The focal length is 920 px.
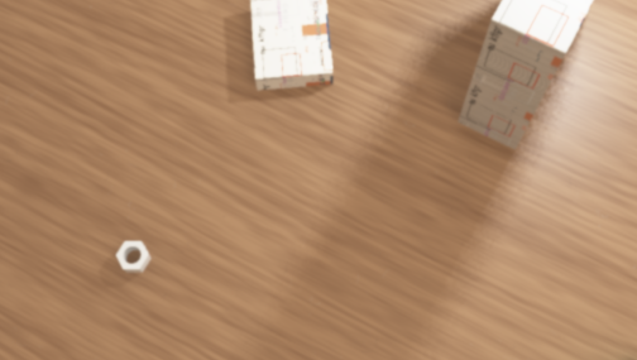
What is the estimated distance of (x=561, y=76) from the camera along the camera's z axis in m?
0.895

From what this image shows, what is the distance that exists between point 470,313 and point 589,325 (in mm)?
103

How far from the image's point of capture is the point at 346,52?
2.979ft

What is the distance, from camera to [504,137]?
858 millimetres

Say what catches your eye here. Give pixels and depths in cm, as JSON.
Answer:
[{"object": "nut", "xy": [127, 250], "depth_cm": 83.9}]

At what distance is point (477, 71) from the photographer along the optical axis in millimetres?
773

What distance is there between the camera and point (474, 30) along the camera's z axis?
0.913m

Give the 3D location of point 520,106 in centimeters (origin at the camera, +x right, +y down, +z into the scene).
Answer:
(17.1, -6.2, 79.0)

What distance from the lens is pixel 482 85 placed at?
0.791 m

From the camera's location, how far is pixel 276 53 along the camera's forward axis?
0.879m

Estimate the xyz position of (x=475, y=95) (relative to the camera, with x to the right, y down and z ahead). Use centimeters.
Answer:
(13.7, -7.4, 81.3)

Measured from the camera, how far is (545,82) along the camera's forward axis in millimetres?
733
